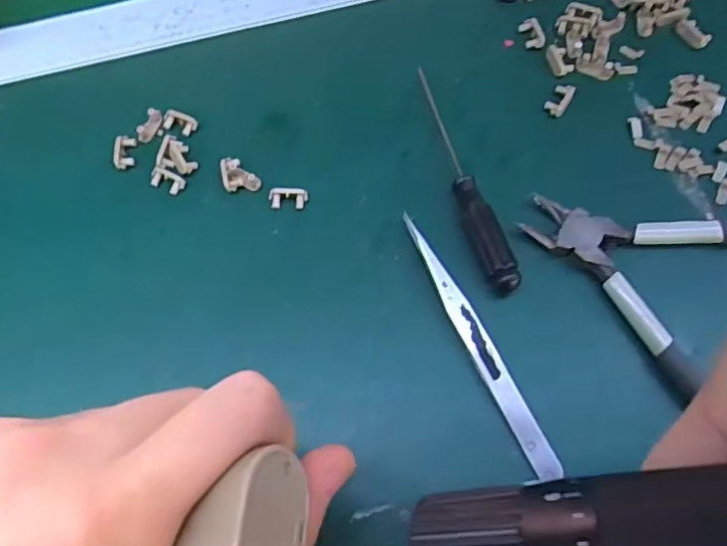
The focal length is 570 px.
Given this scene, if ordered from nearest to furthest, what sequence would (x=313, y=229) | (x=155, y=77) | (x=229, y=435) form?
(x=229, y=435) → (x=313, y=229) → (x=155, y=77)

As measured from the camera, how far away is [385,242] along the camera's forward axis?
0.924ft

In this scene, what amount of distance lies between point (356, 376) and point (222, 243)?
96 millimetres

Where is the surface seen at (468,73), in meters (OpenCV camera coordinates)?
(0.058, -0.109, 0.318)

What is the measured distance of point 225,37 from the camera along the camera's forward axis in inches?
13.09

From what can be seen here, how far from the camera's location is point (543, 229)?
0.275m

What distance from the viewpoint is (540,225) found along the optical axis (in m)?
0.276

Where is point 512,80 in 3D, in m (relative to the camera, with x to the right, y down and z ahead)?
(0.080, -0.103, 0.313)

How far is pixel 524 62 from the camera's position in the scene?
31.7cm

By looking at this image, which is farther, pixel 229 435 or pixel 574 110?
pixel 574 110

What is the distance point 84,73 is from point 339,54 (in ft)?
0.484

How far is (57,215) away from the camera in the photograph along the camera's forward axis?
29.4 centimetres

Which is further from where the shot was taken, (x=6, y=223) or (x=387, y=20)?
(x=387, y=20)

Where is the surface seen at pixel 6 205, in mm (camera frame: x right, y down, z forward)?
(-191, -36, 298)

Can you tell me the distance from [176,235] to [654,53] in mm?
270

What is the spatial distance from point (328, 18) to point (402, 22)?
4.4 centimetres

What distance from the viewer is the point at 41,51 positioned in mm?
334

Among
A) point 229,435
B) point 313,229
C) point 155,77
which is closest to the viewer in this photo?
point 229,435

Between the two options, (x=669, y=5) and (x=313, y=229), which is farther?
(x=669, y=5)

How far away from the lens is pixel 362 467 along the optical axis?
0.247 meters

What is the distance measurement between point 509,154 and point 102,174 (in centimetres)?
21.4

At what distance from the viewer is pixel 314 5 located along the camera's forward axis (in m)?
0.339
